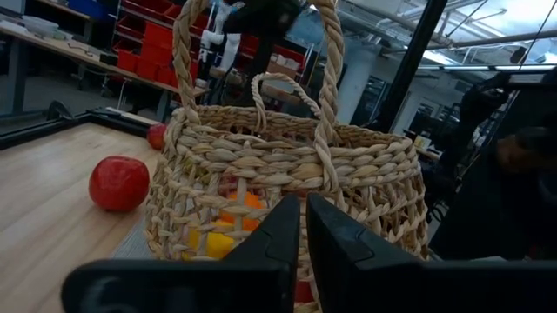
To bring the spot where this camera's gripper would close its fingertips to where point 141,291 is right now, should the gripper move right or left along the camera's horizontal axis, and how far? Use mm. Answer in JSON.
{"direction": "left", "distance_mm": 27}

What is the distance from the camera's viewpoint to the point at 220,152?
6.94 inches

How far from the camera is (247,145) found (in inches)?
6.94

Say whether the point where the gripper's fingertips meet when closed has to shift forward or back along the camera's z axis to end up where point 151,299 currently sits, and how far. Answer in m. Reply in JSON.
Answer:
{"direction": "back", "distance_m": 0.075}

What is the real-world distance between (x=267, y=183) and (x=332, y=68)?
0.08 m

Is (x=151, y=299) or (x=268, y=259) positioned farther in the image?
(x=268, y=259)

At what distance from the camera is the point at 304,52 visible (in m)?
4.07

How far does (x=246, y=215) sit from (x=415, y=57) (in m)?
0.79

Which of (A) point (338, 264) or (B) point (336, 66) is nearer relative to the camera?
(A) point (338, 264)

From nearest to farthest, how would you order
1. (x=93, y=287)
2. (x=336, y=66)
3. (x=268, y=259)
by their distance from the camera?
(x=93, y=287) → (x=268, y=259) → (x=336, y=66)

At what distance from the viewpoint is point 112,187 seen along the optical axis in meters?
0.37

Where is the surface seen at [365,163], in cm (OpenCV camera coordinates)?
(5.3, 0.3, 17.6)

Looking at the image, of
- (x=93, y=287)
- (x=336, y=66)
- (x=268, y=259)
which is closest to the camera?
(x=93, y=287)

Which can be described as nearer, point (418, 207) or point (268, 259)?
point (268, 259)

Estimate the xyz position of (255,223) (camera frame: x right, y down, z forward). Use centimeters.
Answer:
(-1.6, 4.1, 17.9)

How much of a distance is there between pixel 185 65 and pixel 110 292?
17.6cm

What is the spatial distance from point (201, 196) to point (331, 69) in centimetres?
11.0

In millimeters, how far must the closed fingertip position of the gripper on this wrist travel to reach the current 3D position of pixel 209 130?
108

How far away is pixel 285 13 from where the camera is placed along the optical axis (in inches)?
13.13

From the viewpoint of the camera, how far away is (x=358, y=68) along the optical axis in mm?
5043

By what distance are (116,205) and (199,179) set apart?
0.846ft

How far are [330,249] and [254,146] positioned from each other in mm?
113

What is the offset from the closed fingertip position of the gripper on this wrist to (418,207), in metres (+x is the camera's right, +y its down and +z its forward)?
(0.095, 0.018, 0.104)

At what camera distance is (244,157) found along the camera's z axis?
0.572 ft

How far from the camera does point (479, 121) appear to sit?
81.9cm

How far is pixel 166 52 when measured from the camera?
6.858ft

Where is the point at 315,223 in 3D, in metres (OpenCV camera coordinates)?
(0.011, 0.020, 0.088)
